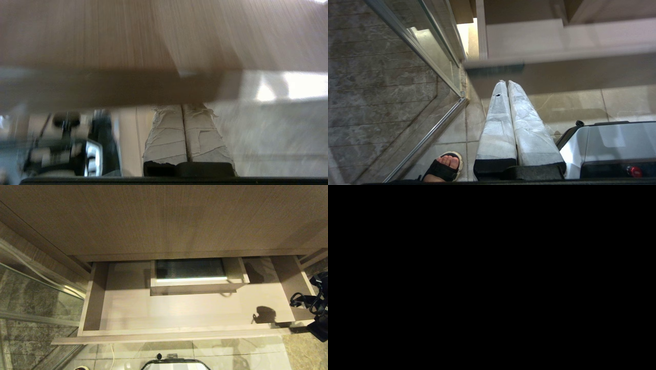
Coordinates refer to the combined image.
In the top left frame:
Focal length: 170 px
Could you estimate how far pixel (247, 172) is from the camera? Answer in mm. 481 millimeters
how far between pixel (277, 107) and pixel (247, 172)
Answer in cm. 22.1 centimeters
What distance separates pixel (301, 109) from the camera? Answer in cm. 34.5 centimeters
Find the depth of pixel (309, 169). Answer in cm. 33.0 centimeters
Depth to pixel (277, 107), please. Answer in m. 0.395 meters
